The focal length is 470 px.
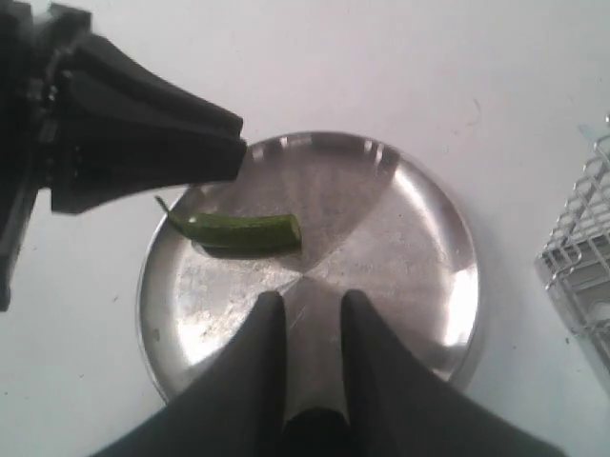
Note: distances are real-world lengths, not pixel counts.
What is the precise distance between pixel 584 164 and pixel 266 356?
0.389m

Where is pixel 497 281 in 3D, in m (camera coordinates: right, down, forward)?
(0.144, 0.054, 0.352)

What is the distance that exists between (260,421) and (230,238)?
1.046 feet

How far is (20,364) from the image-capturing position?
1.209 ft

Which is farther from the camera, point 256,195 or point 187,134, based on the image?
point 256,195

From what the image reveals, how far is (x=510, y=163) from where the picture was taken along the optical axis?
1.324ft

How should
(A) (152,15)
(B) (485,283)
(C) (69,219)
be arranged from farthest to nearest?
(A) (152,15)
(C) (69,219)
(B) (485,283)

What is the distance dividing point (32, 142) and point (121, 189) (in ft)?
0.136

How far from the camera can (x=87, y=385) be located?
353mm

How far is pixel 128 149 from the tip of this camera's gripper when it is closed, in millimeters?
114

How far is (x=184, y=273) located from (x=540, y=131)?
12.97 inches

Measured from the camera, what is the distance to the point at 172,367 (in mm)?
343

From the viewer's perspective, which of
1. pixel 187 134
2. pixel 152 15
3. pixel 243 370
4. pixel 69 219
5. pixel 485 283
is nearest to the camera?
pixel 243 370

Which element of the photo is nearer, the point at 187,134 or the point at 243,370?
the point at 243,370

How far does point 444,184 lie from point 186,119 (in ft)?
0.877

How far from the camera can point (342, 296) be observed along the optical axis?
10.4cm

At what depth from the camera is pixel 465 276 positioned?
349mm

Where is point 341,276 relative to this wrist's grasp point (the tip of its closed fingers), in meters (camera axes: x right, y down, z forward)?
(0.028, 0.019, 0.244)

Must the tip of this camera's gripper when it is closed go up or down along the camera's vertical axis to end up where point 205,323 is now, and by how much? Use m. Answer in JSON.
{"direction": "down", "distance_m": 0.054}

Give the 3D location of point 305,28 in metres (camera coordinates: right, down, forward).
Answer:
(0.002, -0.204, 0.534)

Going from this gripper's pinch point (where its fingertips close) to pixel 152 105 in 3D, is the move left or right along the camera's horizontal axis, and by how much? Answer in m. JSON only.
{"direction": "left", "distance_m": 0.062}

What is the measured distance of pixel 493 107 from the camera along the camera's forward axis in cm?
43.8

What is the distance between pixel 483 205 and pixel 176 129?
0.279 m

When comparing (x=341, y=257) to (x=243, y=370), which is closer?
(x=243, y=370)

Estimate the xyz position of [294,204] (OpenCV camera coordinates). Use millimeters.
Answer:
(-8, -3, 403)

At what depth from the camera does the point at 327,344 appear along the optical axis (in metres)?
0.337

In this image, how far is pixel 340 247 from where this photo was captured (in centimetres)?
37.8
